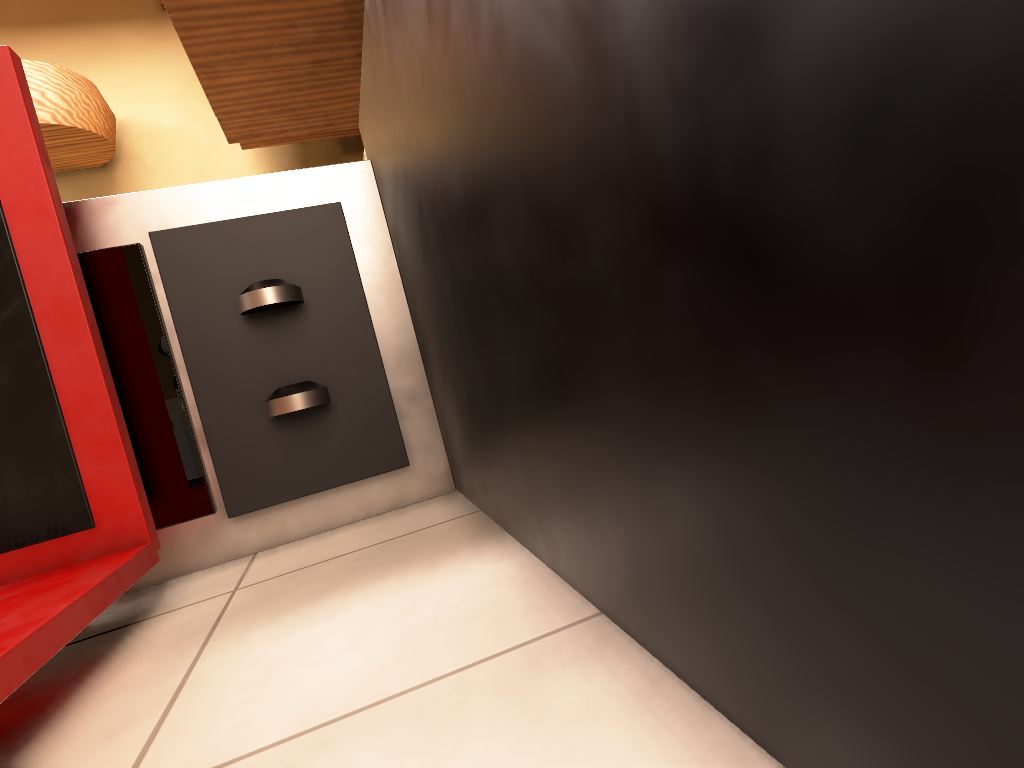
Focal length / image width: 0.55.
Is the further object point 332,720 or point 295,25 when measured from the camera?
point 295,25

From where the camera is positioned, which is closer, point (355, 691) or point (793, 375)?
point (793, 375)

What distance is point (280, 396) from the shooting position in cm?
63.3

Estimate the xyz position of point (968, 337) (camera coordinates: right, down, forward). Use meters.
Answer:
(0.079, -0.008, 0.099)

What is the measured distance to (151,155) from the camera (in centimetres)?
243.6

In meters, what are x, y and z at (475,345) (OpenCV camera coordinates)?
(-0.028, -0.030, 0.442)

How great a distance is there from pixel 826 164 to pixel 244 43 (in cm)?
161.8

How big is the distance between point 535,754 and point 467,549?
0.893 feet

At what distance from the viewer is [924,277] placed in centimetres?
10.4

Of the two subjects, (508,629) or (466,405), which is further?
(466,405)

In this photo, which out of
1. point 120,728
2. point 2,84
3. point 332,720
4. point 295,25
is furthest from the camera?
point 295,25

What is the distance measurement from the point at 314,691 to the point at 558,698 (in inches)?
5.71

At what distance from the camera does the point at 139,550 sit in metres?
0.522

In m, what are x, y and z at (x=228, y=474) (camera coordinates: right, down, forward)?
(-0.320, 0.102, 0.647)

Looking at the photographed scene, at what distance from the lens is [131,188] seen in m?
2.413

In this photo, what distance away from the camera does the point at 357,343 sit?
0.689m

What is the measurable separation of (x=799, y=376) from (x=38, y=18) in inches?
130.52

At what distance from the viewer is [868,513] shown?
129 mm

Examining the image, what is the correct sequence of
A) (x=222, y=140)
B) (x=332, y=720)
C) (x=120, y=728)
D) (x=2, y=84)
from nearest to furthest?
(x=332, y=720) → (x=120, y=728) → (x=2, y=84) → (x=222, y=140)

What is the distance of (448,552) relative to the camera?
496mm

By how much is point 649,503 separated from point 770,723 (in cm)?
8.2

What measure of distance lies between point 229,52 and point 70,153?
1.335 m

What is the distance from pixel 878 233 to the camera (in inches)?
4.33
